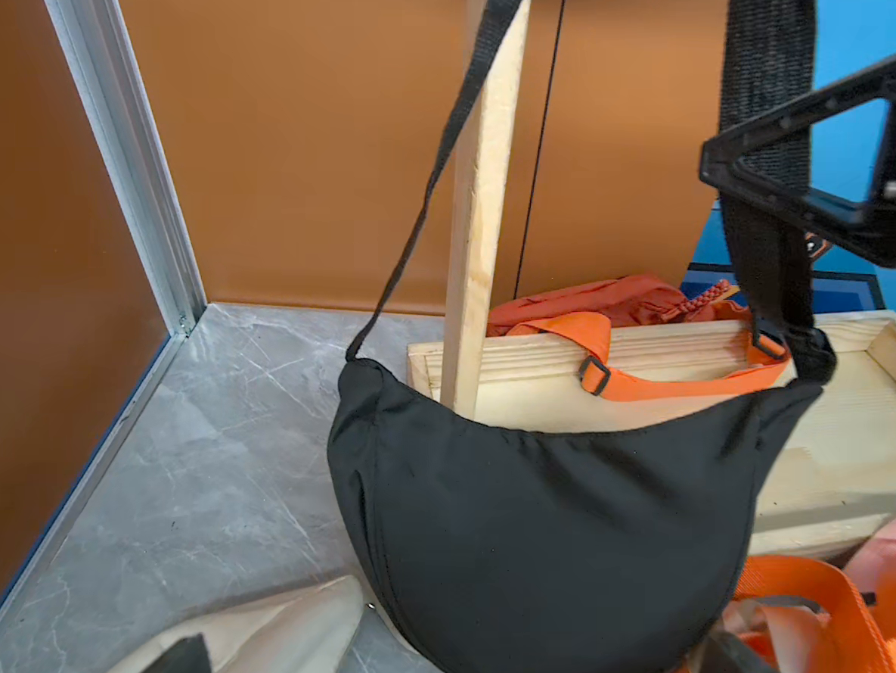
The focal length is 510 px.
1. Coming at the black buckle located at [593, 362] from the side opposite the gripper: is that from the left or right in the image?
right
2. Which half of the frame is the better place to drop a tool that must not touch the black buckle located at [593, 362], right or left?
left
